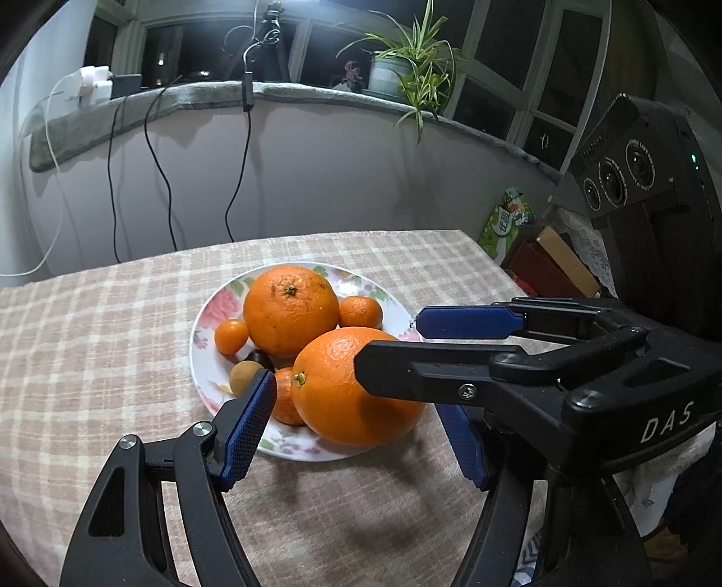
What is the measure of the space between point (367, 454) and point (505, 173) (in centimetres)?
83.5

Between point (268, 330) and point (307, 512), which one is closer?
point (307, 512)

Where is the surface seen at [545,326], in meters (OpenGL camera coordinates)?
(0.100, -0.014, -0.121)

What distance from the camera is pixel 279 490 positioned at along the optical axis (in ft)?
0.459

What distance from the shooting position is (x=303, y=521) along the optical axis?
0.419 ft

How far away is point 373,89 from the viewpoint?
1.560ft

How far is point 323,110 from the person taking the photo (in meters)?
0.395

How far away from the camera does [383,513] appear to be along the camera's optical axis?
5.54 inches

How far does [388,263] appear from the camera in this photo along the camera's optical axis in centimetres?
35.3

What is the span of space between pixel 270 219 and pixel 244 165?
12.6 cm

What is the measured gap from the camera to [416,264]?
0.366 m

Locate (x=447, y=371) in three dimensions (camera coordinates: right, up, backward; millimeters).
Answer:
(25, -19, -71)

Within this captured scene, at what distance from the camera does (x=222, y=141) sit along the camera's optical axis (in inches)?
14.15

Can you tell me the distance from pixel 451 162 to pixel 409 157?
0.432 feet

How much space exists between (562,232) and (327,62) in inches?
48.00

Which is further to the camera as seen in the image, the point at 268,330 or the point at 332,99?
the point at 332,99

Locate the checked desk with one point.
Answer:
(113, 325)
